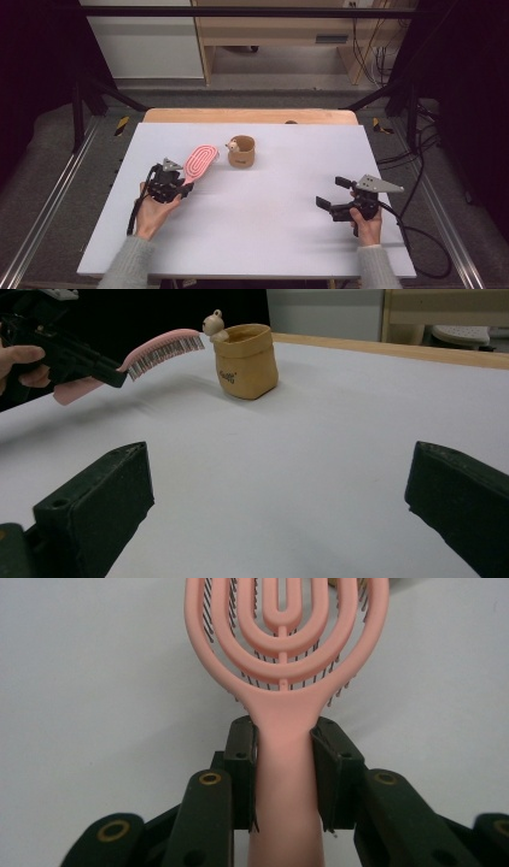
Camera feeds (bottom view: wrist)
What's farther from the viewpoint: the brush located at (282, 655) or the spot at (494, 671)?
the spot at (494, 671)
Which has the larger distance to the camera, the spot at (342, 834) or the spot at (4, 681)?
the spot at (4, 681)
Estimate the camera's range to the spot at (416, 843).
1.9 inches
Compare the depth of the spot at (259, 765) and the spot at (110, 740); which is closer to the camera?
the spot at (259, 765)
